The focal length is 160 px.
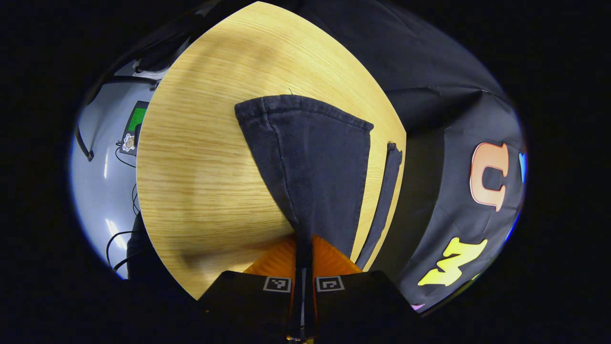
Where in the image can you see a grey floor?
[102, 181]

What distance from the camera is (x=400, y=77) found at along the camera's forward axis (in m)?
0.395

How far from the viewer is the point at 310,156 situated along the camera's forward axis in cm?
12.1

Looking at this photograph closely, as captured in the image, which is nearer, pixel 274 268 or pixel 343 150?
pixel 274 268

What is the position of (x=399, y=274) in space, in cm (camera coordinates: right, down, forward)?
(43.9, 52.3, 44.9)

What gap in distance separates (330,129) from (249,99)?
0.079 m

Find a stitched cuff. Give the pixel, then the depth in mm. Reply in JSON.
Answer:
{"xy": [306, 108], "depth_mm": 109}

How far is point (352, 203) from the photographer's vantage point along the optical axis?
19.0 cm

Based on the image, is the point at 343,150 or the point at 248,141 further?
the point at 343,150

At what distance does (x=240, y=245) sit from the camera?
0.308ft

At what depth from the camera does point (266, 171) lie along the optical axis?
0.100m

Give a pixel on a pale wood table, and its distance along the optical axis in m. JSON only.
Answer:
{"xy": [200, 166], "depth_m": 0.070}

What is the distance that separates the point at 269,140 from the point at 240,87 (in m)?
0.045

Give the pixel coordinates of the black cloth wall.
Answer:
(444, 191)

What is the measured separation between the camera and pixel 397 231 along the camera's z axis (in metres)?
0.526

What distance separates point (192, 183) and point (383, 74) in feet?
2.282

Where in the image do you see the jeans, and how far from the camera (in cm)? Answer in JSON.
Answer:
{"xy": [315, 166], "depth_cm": 12.7}

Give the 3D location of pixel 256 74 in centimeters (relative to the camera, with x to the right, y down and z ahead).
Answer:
(-3.3, -7.7, 7.9)

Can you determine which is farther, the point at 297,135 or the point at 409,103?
the point at 409,103

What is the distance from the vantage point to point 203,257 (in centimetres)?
7.2

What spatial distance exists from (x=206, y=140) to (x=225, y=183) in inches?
1.19

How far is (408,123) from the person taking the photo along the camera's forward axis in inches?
20.73
